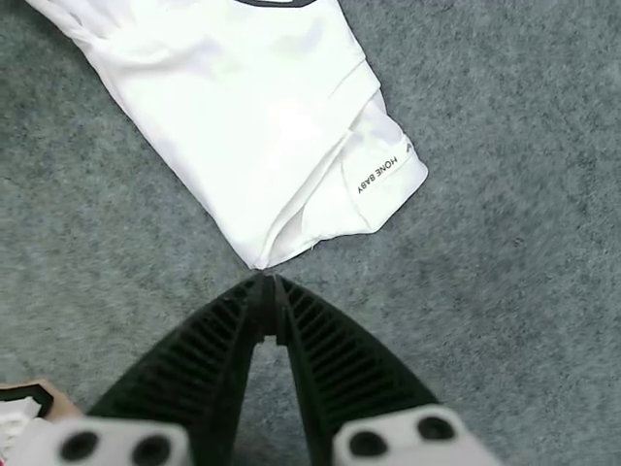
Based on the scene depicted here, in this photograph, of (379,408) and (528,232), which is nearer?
(379,408)

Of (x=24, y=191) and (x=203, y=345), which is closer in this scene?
(x=203, y=345)

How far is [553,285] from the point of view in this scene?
0.310 metres

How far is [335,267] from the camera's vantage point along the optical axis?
277 millimetres

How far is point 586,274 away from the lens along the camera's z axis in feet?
1.026

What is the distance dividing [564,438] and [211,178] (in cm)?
34.0

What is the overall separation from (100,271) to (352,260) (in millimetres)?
150

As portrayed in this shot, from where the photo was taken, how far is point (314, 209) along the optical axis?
9.93 inches

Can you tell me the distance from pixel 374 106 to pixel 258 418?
0.216 meters

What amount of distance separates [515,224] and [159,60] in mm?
239

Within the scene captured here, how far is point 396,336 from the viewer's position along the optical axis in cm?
29.9

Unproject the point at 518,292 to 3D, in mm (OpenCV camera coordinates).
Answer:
(148, 45, 307)

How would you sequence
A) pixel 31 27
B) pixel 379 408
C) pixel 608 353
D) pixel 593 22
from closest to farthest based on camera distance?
pixel 379 408 → pixel 31 27 → pixel 593 22 → pixel 608 353

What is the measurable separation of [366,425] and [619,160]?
0.302 meters

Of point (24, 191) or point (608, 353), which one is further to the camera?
point (608, 353)

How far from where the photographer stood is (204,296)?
0.268 m

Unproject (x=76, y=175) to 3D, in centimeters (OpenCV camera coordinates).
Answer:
(-12.4, -2.8, 24.1)

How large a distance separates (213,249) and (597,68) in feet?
0.854

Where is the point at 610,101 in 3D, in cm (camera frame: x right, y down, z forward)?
(19.4, -8.0, 28.0)

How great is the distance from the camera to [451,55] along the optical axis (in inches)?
10.04

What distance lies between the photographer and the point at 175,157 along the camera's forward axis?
0.240 metres

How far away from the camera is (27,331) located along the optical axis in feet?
0.849

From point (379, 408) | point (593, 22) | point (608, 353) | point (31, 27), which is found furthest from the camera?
point (608, 353)
